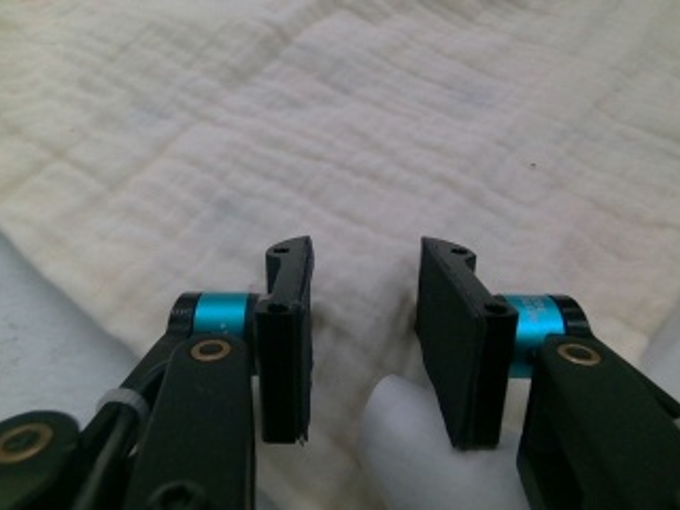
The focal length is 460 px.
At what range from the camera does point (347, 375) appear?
9.3 cm

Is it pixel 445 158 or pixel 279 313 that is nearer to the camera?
pixel 279 313

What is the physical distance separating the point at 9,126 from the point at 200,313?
0.368ft

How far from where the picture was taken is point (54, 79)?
0.151 m

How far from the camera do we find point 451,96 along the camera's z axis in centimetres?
15.5

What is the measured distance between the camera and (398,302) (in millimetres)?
100

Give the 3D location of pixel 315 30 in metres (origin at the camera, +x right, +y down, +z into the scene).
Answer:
(-0.009, -0.082, 0.168)

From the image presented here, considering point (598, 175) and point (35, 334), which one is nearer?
point (35, 334)

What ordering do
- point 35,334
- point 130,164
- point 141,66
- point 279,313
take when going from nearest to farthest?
point 279,313, point 35,334, point 130,164, point 141,66

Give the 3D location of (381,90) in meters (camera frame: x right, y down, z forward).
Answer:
(0.014, -0.055, 0.155)

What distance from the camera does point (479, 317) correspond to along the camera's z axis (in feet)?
0.235

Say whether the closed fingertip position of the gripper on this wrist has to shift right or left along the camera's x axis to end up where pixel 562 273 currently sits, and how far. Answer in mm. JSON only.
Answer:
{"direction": "right", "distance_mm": 52}

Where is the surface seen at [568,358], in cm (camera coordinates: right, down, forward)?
(3.4, 1.5, 6.9)

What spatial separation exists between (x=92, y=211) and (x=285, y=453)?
0.086 meters

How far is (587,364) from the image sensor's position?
0.222 ft

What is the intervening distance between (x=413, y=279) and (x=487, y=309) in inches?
1.20

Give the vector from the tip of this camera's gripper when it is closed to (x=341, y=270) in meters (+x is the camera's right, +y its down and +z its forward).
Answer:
(-0.005, -0.004, -0.012)

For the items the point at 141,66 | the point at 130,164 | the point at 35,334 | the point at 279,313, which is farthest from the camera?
the point at 141,66

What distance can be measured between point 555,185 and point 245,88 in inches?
4.04

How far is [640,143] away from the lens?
0.149 metres

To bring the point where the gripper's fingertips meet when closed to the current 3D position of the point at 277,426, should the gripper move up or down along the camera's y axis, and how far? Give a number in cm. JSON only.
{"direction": "down", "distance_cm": 2.1}

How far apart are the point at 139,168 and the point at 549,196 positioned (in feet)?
0.397

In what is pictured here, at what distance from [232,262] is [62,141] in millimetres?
70

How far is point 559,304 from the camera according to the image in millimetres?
80

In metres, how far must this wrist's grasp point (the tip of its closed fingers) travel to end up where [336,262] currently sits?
0.012

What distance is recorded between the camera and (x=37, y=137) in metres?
0.139

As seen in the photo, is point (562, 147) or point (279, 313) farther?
point (562, 147)
